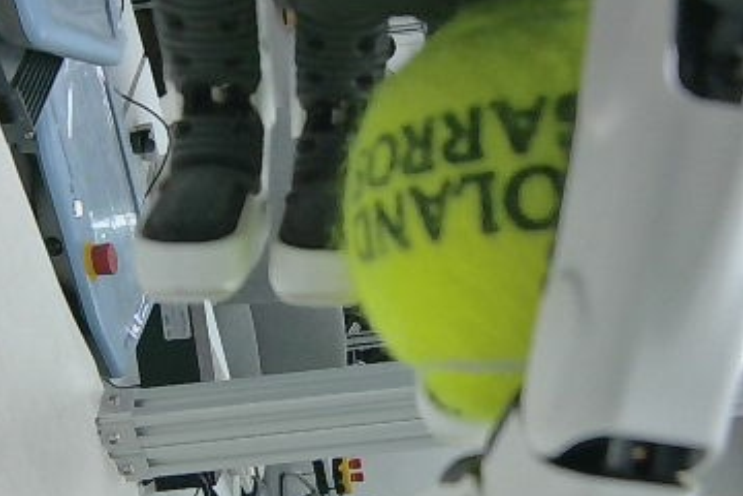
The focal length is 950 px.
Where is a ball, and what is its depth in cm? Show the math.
Pixel: (457, 164)
Endpoints: (421, 376), (483, 1)
Apparent size = sqrt((483 - 421)^2 + (376 - 1)^2) = 380 px
Real size ≈ 4.2 cm
Depth = focal length * real size / apparent size = 950 * 4.2 / 380 = 10.5 cm
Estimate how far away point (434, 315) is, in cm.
10.4
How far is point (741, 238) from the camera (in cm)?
7.6
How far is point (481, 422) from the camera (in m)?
0.112
